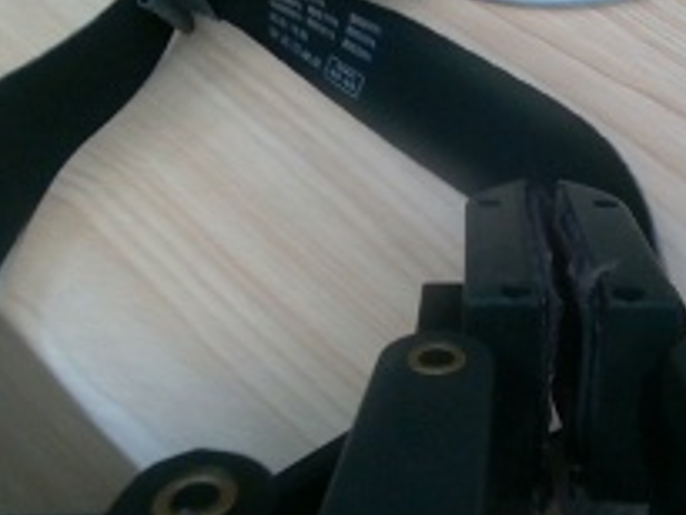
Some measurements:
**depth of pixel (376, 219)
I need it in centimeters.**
The camera is 17.1 centimeters from pixel (376, 219).

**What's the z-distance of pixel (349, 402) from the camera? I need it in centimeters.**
Close to 15.7 centimeters.

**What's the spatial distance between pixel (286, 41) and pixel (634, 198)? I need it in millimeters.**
They're about 95 millimeters apart.

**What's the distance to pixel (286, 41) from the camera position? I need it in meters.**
About 0.186 meters.

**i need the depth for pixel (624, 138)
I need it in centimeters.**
Somewhere near 17.0 centimeters.

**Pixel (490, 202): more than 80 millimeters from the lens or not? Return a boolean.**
True

